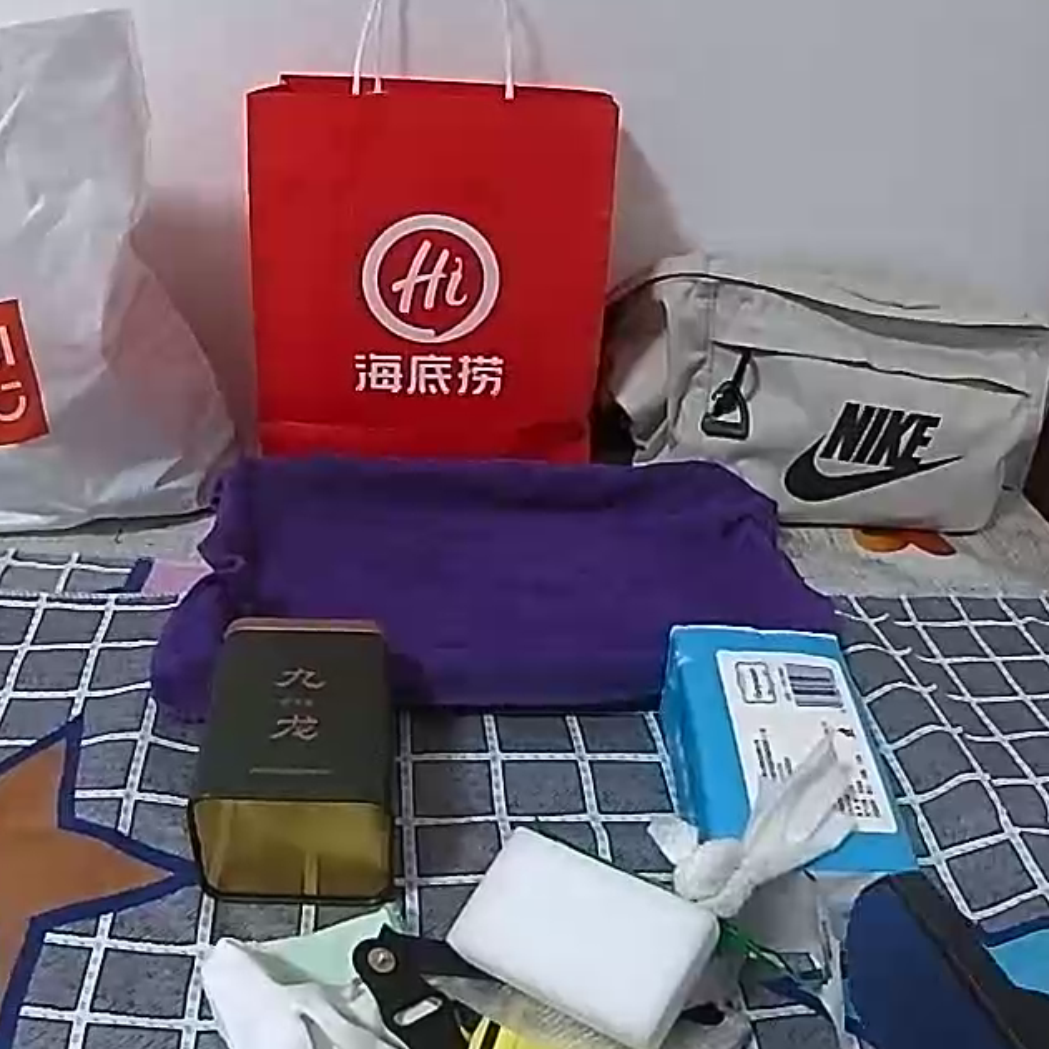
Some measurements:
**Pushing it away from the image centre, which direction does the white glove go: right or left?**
Left.

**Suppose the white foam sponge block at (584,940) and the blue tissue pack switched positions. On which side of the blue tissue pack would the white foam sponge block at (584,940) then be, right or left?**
Right.

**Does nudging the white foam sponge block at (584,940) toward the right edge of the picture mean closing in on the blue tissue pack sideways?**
Yes.

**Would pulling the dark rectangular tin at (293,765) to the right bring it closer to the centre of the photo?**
Yes.

